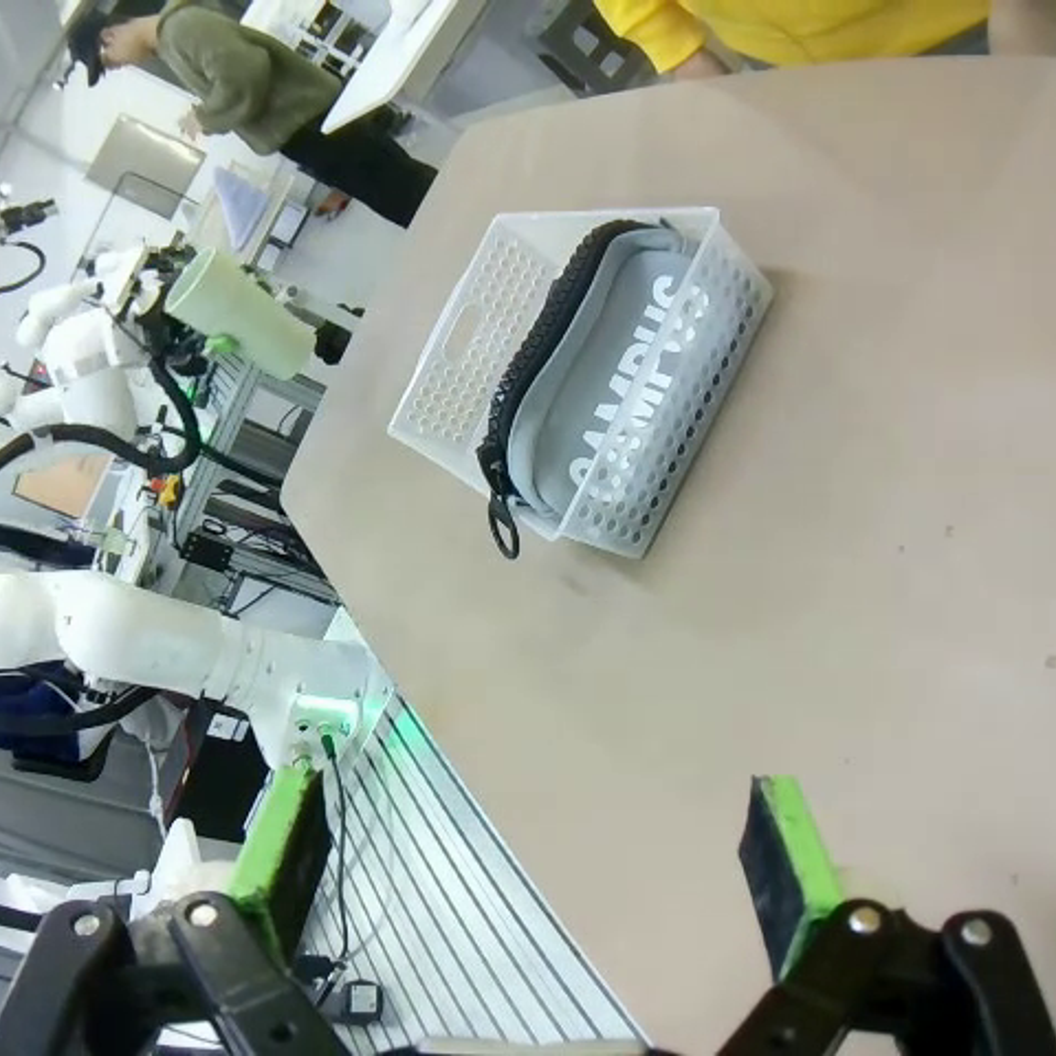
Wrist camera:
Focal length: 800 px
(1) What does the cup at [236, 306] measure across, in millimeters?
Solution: I'd estimate 87 millimeters.
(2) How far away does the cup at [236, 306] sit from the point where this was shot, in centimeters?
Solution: That's 81.2 centimeters.
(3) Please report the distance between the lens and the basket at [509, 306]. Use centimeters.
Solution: That's 67.4 centimeters.
